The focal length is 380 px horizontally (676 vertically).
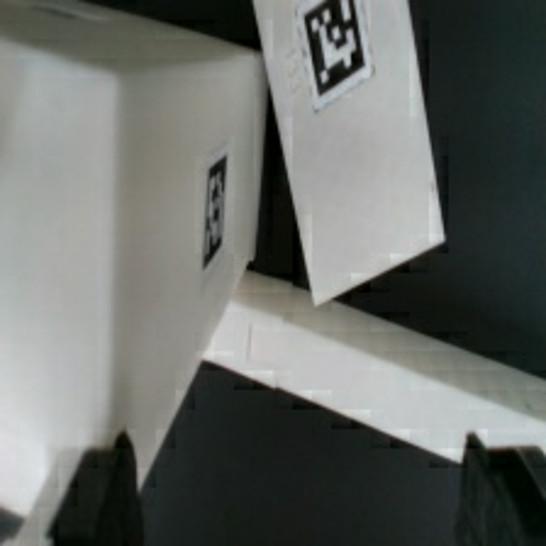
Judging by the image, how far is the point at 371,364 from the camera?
180 mm

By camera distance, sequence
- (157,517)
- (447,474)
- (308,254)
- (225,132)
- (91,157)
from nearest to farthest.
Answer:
(91,157)
(225,132)
(308,254)
(447,474)
(157,517)

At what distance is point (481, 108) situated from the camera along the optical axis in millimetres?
180

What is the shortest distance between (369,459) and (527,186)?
113 millimetres

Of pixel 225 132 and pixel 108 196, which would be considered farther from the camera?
pixel 225 132

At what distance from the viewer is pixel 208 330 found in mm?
143

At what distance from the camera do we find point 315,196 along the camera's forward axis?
0.558 ft

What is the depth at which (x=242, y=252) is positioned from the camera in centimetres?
18.3

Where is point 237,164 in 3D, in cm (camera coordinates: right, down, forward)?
(-1.6, -2.4, 15.9)

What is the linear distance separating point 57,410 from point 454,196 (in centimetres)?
17.5

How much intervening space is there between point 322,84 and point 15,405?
12.5 cm

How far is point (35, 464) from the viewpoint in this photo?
0.085 meters

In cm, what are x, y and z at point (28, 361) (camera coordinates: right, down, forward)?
(-5.2, 1.1, 8.1)

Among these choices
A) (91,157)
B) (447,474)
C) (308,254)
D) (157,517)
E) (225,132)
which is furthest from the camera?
(157,517)

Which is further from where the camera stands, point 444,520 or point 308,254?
point 444,520

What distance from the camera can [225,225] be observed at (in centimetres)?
15.0

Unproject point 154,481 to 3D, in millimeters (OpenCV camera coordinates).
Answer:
(-79, 78, 251)

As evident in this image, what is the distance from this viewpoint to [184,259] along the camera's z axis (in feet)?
0.365

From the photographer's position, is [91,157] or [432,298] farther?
[432,298]

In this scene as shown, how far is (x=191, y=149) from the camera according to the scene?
109mm

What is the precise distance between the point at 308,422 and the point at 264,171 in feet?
0.281

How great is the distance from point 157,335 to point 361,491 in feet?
0.531
